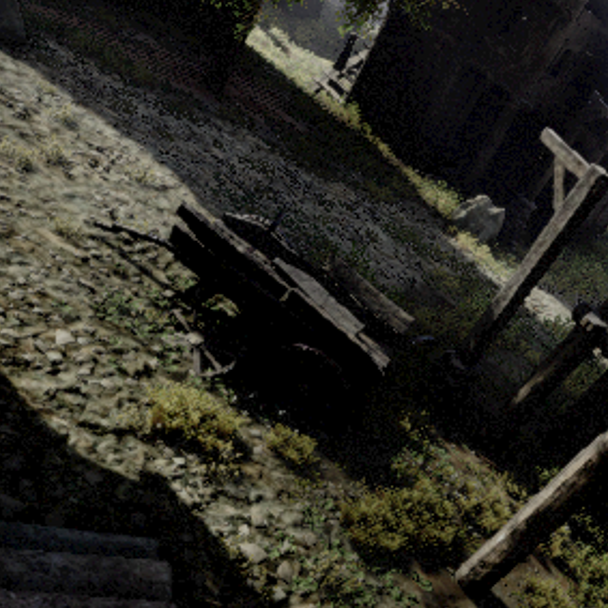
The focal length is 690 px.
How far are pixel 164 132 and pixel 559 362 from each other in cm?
885

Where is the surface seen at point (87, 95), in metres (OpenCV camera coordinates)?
(-3.78, -3.65, 14.50)

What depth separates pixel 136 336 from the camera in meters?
8.64

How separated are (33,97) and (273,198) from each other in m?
4.30

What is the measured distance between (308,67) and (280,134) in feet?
40.5

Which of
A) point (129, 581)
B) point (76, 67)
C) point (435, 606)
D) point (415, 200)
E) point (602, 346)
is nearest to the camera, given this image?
point (129, 581)

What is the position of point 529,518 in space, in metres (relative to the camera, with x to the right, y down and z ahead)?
(2.41, 2.30, 6.88)

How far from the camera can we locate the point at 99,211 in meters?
10.8

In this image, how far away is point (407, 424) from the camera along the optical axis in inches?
377

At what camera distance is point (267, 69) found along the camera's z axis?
2456cm

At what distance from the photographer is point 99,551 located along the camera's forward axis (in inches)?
221

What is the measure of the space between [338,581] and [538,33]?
1920cm

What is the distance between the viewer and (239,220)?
10307 mm

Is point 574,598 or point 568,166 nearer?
point 574,598

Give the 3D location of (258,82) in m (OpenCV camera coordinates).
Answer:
(-1.10, -6.39, 22.59)

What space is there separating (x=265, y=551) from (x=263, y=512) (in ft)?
1.73

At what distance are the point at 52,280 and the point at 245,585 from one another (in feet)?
14.6

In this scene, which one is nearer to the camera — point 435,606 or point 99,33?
point 435,606

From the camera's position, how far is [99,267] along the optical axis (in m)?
9.55

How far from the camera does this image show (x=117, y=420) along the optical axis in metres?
7.15

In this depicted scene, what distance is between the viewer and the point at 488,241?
20.8 metres

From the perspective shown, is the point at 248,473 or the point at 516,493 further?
the point at 516,493

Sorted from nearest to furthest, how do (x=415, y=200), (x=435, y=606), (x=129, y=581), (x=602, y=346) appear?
(x=129, y=581) → (x=435, y=606) → (x=602, y=346) → (x=415, y=200)
